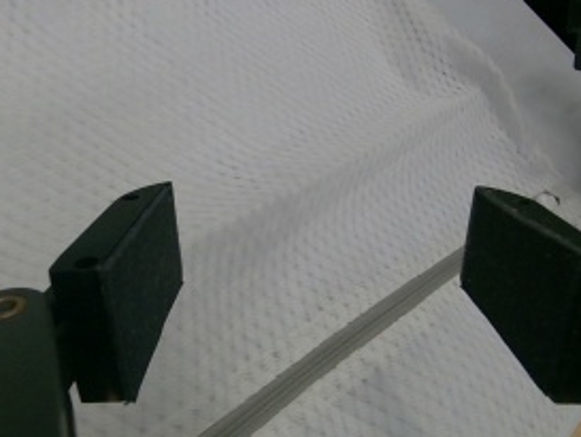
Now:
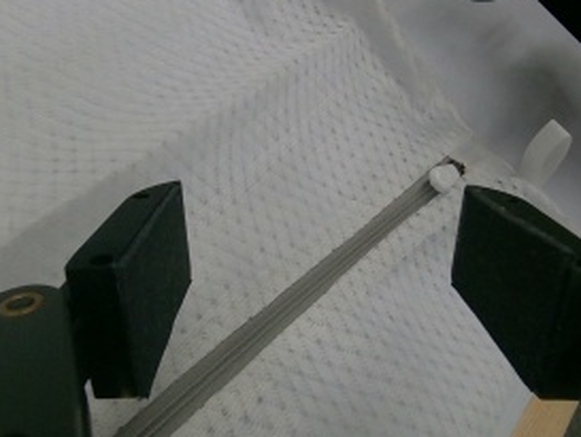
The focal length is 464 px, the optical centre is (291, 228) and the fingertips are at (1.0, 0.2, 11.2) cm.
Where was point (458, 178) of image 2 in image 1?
[556, 206]
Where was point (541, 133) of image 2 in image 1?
out of view
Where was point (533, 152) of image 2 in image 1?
out of view
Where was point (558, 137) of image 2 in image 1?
out of view
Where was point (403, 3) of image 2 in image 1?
[510, 78]
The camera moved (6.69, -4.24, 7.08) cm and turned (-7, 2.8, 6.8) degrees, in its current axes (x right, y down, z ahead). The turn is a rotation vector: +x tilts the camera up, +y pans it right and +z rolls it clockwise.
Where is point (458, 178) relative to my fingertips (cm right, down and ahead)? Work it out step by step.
In image 1: (556, 206)
Lens distortion: small
With the camera's turn undone = (556, 206) rotated by (7, -2.8, -6.8) degrees = (523, 120)
Disparity in x = 523 − 458 = 65 px
Pixels from centre = 523 − 291 = 232 px
Depth = (focal length × move right − pixels from centre × move ahead) / disparity = (464 × 6.69 − 232 × 7.08) / 65 = (3104.16 − 1642.56) / 65 = 1461.6 / 65 = 22.5 cm
Right of the camera = (x − centre x) × depth / focal length = (458 − 291) × 22.5 / 464 = 8.1 cm
Down from the camera = (y − centre y) × depth / focal length = (178 − 228) × 22.5 / 464 = -2.4 cm
Offset = (right, down, depth) − fingertips = (8.1, -2.4, 22.5) − (1.0, 0.2, 11.2) = (7.1, -2.6, 11.3) cm
Between the fingers? no
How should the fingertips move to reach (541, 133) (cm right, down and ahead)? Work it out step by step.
In image 1: out of view, so can't triangulate
Depth by eye ≈ 20.6 cm
Right of the camera = (x − centre x) × depth / focal length = (541 − 291) × 20.6 / 464 = 11.1 cm
Down from the camera = (y − centre y) × depth / focal length = (133 − 228) × 20.6 / 464 = -4.2 cm
Offset = (right, down, depth) − fingertips = (11.1, -4.2, 20.6) − (1.0, 0.2, 11.2) = (10.1, -4.4, 9.4) cm
Between the fingers? no
